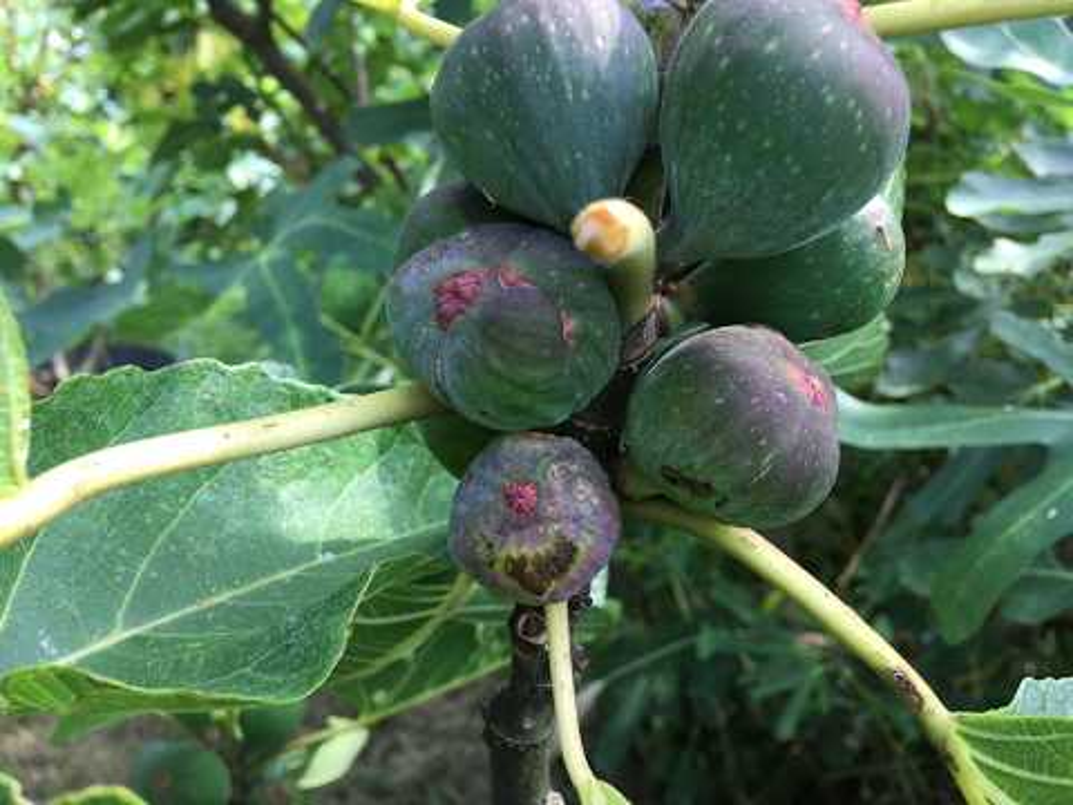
The range from the camera to the small fig bud located at <535, 517> is 37.2cm.
The estimated depth of the ripening fig located at <506, 325> from the camera is 36.7cm.
The distance from the camera to the spot at pixel <767, 309> is 40.1cm.
